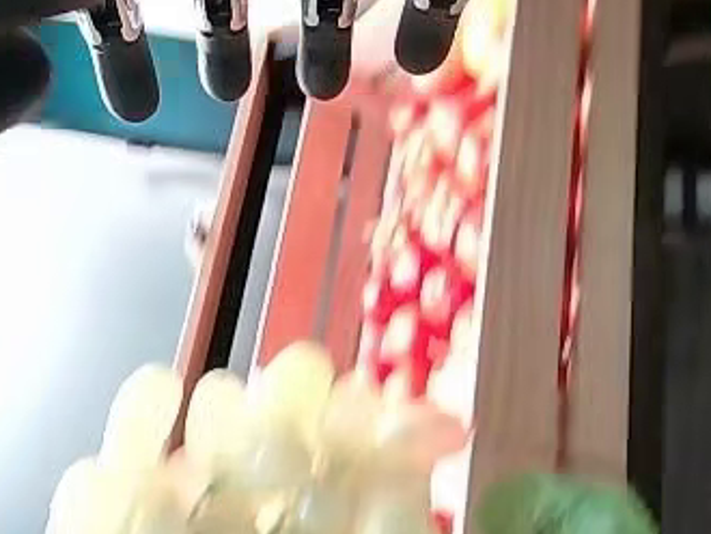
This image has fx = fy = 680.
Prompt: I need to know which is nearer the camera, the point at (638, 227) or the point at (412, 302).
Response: The point at (638, 227)

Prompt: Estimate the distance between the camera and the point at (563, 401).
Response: ~446 mm

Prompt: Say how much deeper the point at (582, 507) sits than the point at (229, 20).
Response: ~23 mm

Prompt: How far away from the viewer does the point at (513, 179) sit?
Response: ~468 mm

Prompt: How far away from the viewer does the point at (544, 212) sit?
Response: ~476 mm

